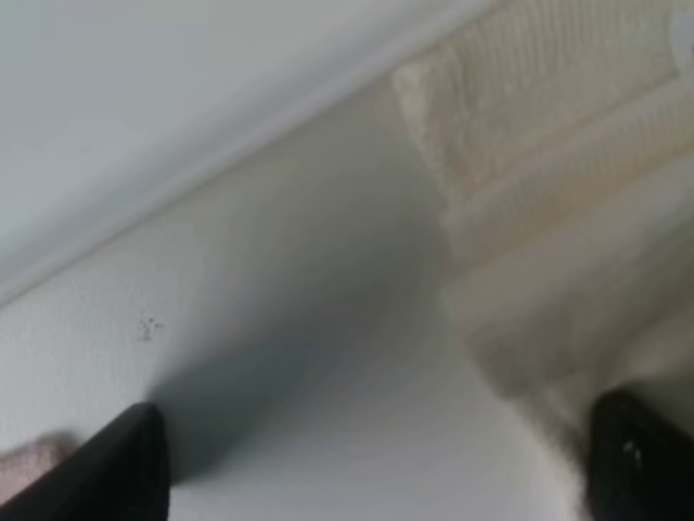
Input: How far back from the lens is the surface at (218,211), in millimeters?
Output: 102 millimeters.
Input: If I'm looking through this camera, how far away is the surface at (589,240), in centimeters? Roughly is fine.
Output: 10 centimeters.
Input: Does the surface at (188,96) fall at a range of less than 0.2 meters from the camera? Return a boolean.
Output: True
